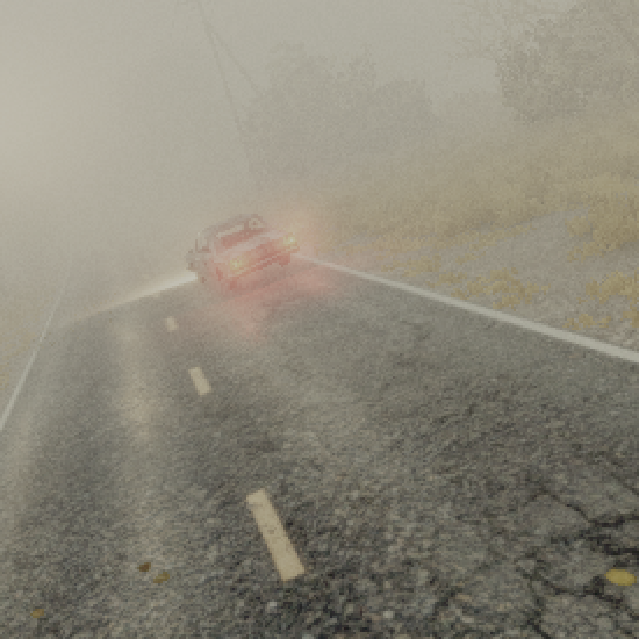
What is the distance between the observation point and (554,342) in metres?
8.24

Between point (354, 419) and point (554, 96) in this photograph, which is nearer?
point (354, 419)

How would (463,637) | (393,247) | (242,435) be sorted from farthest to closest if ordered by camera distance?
(393,247)
(242,435)
(463,637)

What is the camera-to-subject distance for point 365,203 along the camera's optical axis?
848 inches

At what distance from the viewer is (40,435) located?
11375mm

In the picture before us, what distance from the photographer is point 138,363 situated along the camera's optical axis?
43.8 feet

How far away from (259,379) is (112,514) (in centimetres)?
301

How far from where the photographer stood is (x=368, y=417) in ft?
25.5

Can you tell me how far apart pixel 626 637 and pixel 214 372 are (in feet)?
24.7

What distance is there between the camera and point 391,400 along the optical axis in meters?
7.98

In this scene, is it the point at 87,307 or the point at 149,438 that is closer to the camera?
the point at 149,438

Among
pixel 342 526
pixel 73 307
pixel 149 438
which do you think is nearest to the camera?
pixel 342 526

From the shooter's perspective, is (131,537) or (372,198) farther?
(372,198)

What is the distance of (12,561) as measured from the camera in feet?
24.4

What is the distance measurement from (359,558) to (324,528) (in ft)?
1.86

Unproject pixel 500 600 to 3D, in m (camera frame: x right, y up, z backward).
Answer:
(0.98, -1.58, -4.72)

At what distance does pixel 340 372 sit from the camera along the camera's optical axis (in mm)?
9266

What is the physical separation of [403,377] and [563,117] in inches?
692

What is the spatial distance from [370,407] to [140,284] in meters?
16.9

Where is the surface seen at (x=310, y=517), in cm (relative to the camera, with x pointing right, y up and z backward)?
(-14, -155, -626)
